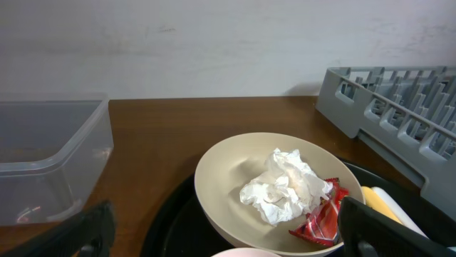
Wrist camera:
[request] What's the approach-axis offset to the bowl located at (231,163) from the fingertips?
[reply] about 21.6 cm
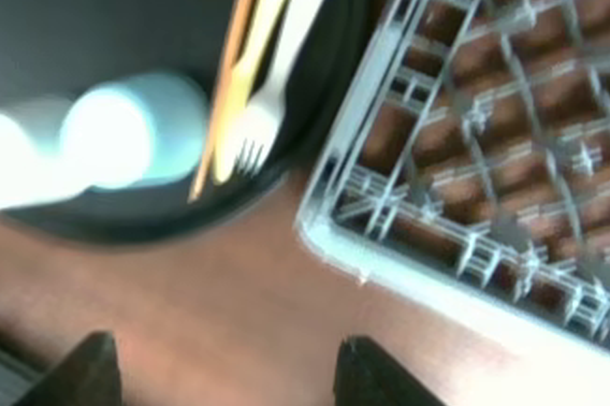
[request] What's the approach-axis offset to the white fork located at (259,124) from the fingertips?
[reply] about 29.2 cm
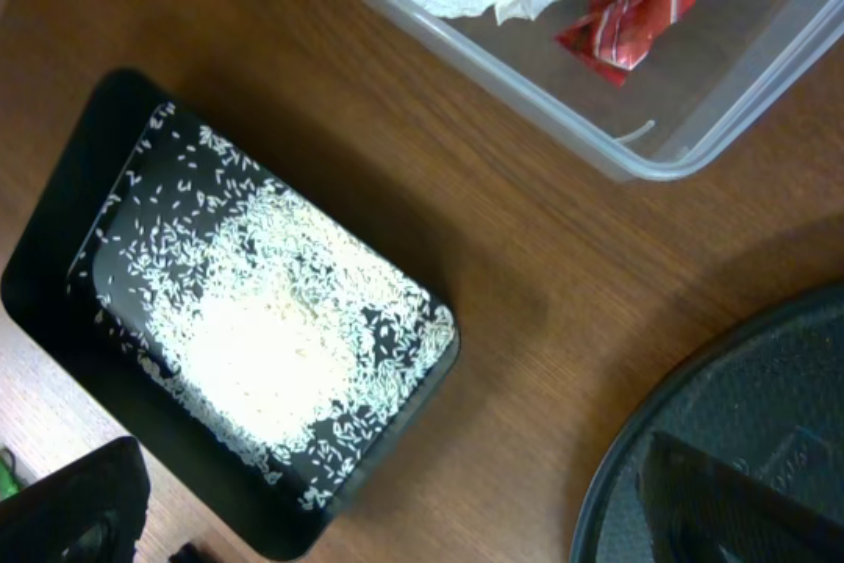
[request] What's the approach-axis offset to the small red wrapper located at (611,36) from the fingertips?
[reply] about 19.4 cm
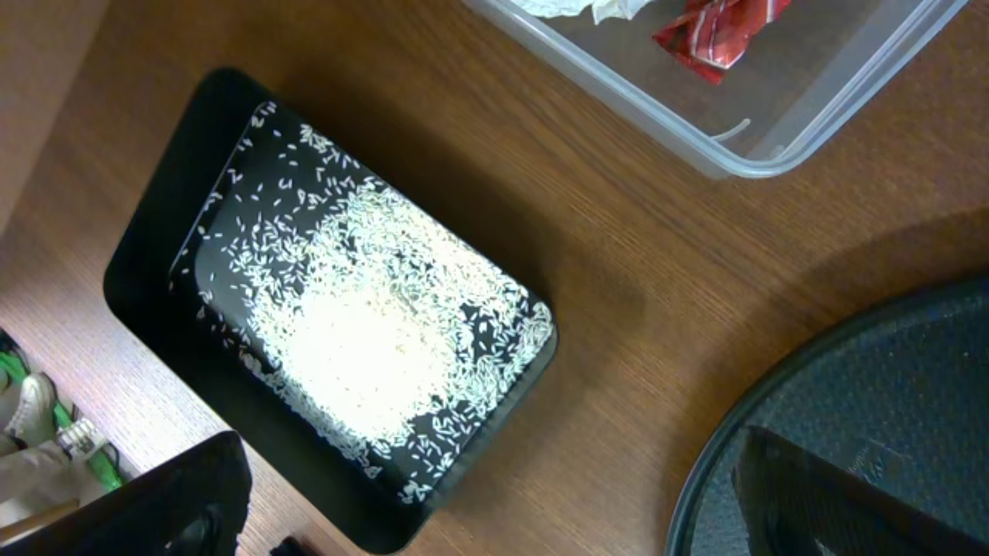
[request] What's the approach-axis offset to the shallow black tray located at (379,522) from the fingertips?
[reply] about 14.2 cm
